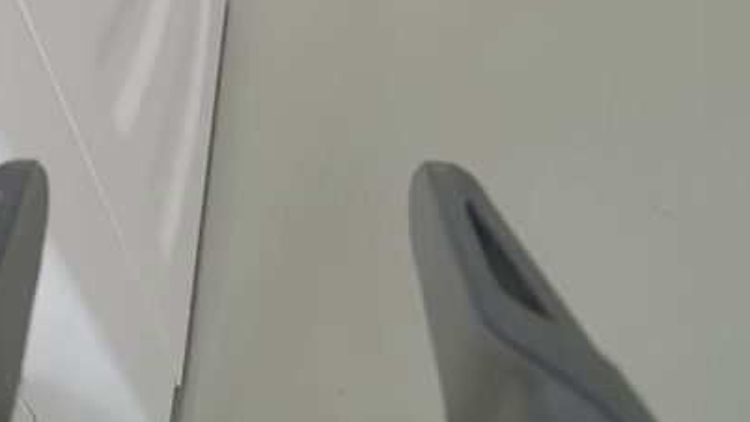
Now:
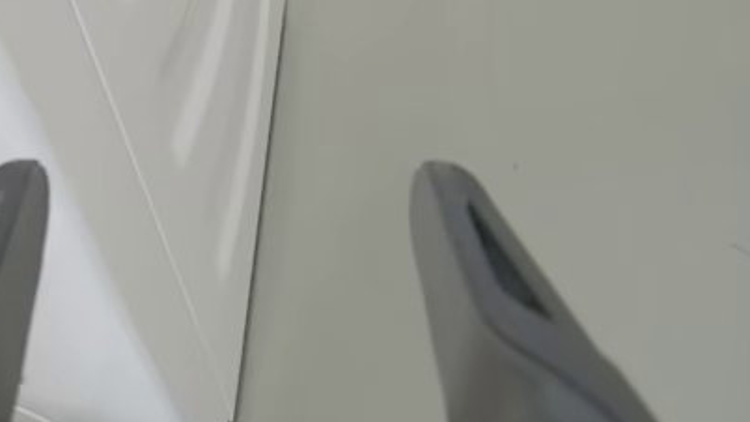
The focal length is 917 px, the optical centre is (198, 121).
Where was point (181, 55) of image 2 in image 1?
[122, 33]
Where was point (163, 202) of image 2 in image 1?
[106, 173]
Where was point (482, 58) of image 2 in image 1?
[417, 37]
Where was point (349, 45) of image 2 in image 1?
[291, 27]
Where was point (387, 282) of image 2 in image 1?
[327, 251]
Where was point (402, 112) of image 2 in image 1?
[341, 90]
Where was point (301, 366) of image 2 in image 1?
[246, 333]
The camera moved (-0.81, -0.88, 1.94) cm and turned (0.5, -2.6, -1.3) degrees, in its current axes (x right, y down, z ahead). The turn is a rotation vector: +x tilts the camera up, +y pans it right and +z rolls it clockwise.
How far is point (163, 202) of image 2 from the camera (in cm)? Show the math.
Match in image 1: (106, 173)
Lens distortion: small
Corrected for the turn = (106, 173) rotated by (-0.5, 2.6, 1.3) degrees = (147, 179)
Parallax in y = 179 - 202 = -23 px
Pixels from centre = 179 - 121 = 58 px
Depth = (focal length × move down - pixels from centre × move ahead) / parallax = (917 × (-0.88) - 58 × 1.94) / (-23) = (-806.96 - 112.52) / (-23) = -919.48 / (-23) = 40.0 cm
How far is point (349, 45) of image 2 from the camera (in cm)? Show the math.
Match in image 1: (291, 27)
Lens distortion: small
Corrected for the turn = (291, 27) rotated by (-0.5, 2.6, 1.3) degrees = (335, 37)
Parallax in x = 335 - 349 = -14 px
Pixels from centre = 335 - 198 = 137 px
Depth = (focal length × move right - pixels from centre × move ahead) / parallax = (917 × (-0.81) - 137 × 1.94) / (-14) = (-742.77 - 265.78) / (-14) = -1008.55 / (-14) = 72.0 cm
